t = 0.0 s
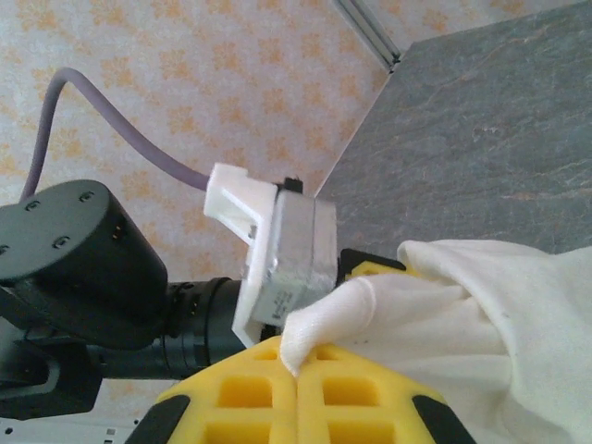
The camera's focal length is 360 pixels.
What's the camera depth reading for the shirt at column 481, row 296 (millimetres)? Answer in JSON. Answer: {"estimate_mm": 135}
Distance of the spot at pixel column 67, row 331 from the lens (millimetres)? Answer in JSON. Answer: {"estimate_mm": 159}
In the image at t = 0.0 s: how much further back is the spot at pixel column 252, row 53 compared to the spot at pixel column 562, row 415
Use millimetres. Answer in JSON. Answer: {"estimate_mm": 558}
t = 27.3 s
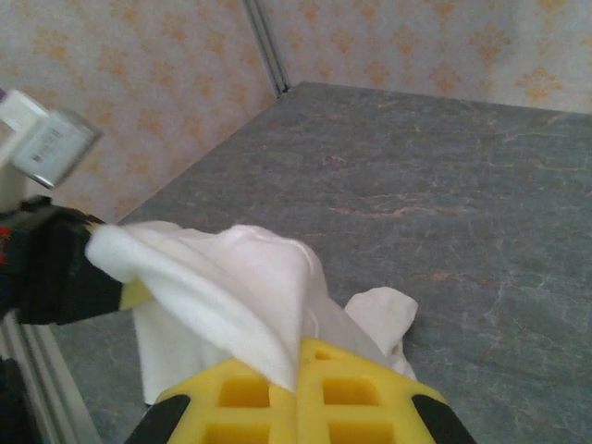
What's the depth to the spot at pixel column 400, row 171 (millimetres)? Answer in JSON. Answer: {"estimate_mm": 533}
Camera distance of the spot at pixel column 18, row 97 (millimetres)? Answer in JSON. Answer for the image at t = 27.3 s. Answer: {"estimate_mm": 219}
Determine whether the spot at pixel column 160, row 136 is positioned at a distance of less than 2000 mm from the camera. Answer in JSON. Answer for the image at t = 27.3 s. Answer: {"estimate": true}
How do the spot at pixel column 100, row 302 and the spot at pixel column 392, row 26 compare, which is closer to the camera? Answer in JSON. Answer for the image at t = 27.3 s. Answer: {"estimate": "spot at pixel column 100, row 302"}
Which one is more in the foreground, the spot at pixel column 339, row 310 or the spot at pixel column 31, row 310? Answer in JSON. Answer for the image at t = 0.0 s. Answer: {"estimate": "spot at pixel column 339, row 310"}
